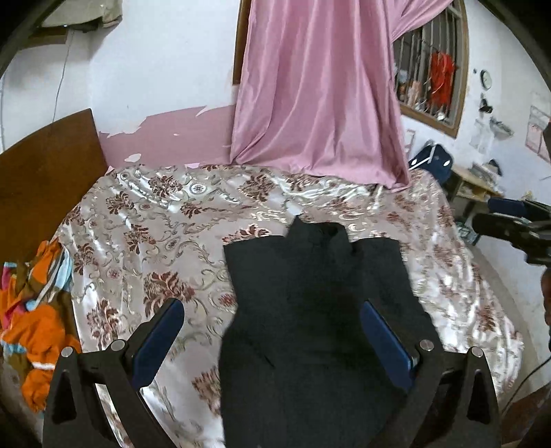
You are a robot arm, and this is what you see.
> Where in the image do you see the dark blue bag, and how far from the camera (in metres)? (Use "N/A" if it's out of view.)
(430, 162), 1.100 m
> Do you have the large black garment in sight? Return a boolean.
true
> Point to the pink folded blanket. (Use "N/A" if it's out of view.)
N/A
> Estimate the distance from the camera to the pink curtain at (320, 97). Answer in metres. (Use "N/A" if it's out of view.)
0.935 m
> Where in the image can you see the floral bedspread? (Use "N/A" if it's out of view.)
(155, 224)
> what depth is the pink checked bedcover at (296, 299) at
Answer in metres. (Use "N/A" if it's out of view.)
N/A
